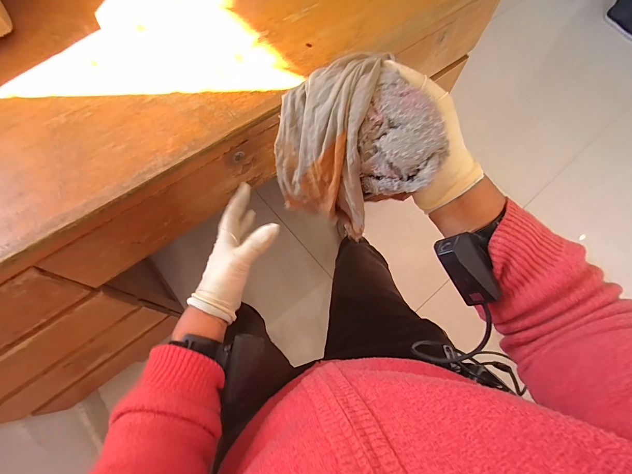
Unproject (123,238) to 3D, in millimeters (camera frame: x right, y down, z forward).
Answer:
(-274, 2, 445)

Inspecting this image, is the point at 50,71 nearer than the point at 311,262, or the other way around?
the point at 50,71

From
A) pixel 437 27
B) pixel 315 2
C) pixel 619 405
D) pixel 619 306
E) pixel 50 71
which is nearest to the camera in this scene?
pixel 619 405

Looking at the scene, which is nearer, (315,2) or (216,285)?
(216,285)

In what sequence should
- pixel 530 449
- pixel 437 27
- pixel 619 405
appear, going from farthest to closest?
pixel 437 27, pixel 619 405, pixel 530 449

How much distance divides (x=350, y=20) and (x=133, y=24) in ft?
1.091

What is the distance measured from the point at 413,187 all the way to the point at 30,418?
99.4 cm

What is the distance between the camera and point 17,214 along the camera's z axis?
35.1cm

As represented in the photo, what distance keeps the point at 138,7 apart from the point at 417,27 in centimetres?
44.1

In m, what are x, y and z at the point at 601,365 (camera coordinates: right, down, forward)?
(0.215, 0.097, 0.236)

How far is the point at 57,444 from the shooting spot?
792 mm

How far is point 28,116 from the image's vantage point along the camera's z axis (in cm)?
40.8

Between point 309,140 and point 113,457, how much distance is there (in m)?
0.312

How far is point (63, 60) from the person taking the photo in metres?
0.442

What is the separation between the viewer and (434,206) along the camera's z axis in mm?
312

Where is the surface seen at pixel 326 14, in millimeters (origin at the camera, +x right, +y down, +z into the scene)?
(16, -359, 506)

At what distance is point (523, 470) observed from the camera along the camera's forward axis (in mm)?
176

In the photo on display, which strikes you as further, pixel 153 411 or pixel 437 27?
pixel 437 27

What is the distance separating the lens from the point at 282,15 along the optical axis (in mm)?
500

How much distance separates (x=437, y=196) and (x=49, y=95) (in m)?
0.514

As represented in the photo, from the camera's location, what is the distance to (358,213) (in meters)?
0.309

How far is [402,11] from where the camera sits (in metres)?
0.514

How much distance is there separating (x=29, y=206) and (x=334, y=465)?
41.1 cm
